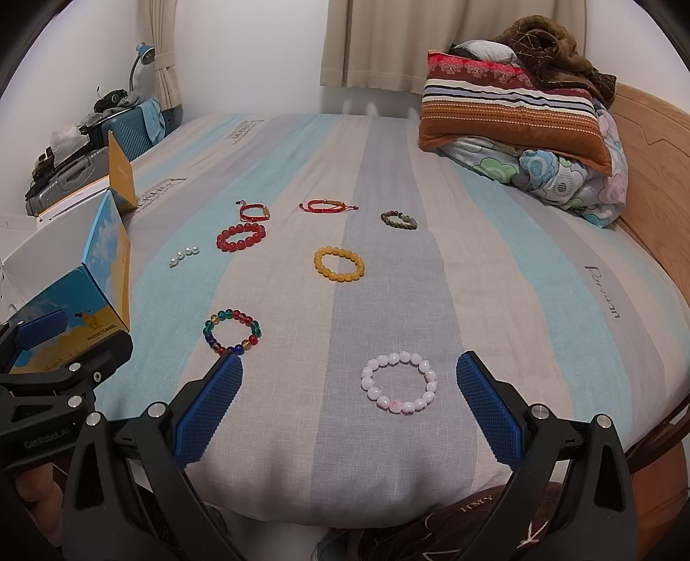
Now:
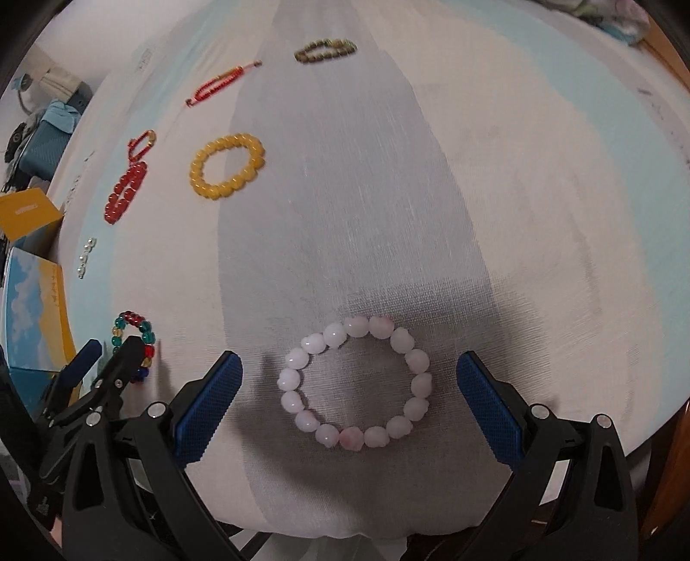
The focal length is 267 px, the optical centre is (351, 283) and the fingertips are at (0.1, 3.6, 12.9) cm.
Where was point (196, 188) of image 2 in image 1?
[318, 268]
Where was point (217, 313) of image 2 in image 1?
[324, 335]
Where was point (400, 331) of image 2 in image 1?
[425, 362]
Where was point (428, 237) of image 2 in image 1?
[440, 329]
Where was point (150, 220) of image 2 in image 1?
[270, 268]
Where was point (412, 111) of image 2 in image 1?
[440, 274]
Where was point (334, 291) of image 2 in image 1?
[394, 341]
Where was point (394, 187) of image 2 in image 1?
[428, 306]
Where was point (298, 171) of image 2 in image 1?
[383, 285]
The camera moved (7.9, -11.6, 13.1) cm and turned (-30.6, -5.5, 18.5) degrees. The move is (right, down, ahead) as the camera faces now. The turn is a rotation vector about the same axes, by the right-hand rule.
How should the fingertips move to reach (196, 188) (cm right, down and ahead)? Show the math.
Match in image 1: (318, 268)
Lens distortion: too large to triangulate
Estimated depth ≈ 17.8 cm
Right of the camera ≈ -12.4 cm
Down from the camera ≈ -7.6 cm
Offset = (right, down, depth) - fingertips = (-12.4, -7.6, 17.8) - (0.1, 3.6, 12.9) = (-12.5, -11.2, 4.9) cm
Would closing now pinch that exact spot? no
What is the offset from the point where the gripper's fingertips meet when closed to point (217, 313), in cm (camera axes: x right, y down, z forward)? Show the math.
Match in image 1: (324, 335)
Lens distortion: too large to triangulate
Estimated depth ≈ 15.4 cm
Right of the camera ≈ -8.6 cm
Down from the camera ≈ 1.9 cm
Offset = (right, down, depth) - fingertips = (-8.6, 1.9, 15.4) - (0.1, 3.6, 12.9) = (-8.7, -1.7, 2.5) cm
Would closing now pinch that exact spot? no
